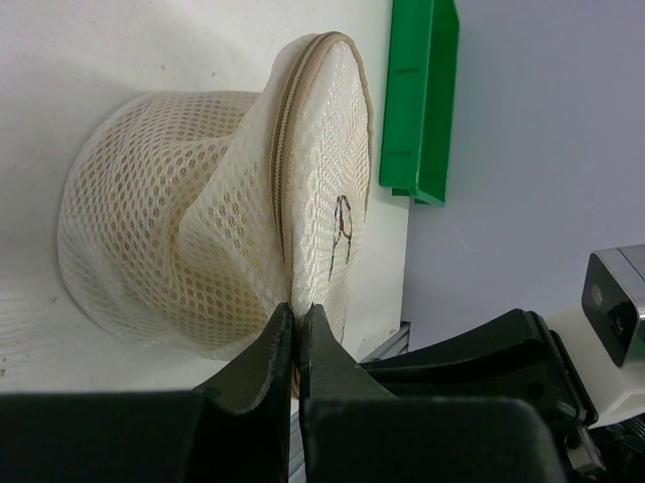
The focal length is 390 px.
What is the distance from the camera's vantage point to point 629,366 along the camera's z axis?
0.553 ft

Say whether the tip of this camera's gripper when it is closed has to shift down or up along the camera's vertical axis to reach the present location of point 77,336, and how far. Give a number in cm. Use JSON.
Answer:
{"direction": "down", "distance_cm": 2.3}

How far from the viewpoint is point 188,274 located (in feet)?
0.56

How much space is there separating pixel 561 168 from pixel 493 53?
25.9 cm

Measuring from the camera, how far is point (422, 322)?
2.723ft

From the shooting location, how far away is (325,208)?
5.72 inches

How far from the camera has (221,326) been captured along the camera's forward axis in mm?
174

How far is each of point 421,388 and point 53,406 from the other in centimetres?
19.2

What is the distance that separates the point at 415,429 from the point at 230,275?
134mm

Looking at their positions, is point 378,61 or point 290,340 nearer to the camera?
point 290,340

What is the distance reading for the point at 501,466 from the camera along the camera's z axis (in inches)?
1.19

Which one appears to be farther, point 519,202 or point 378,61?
point 519,202

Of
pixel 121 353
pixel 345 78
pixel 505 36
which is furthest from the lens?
pixel 505 36

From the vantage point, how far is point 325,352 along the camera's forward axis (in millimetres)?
97

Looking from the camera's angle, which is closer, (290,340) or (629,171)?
(290,340)

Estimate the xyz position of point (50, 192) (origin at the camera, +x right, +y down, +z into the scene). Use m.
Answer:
(-0.133, -0.025, 0.185)

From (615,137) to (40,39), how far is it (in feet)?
2.65

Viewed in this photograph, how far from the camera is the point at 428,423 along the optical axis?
32 mm

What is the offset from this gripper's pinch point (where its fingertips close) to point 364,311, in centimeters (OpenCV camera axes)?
(6.1, 7.6, 44.5)

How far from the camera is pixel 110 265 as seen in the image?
0.605 feet

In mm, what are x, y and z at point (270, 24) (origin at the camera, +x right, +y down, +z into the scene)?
(-49, -184, 326)

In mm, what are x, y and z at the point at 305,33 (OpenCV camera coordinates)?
(-22, -204, 377)

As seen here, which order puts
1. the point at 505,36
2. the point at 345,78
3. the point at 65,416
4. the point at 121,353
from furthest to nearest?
the point at 505,36, the point at 121,353, the point at 345,78, the point at 65,416

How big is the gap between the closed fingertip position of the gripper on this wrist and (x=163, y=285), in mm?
72

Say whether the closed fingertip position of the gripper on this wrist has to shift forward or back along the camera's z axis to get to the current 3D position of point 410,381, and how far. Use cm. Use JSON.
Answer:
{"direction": "forward", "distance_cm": 5.9}

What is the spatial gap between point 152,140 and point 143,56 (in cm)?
7.7
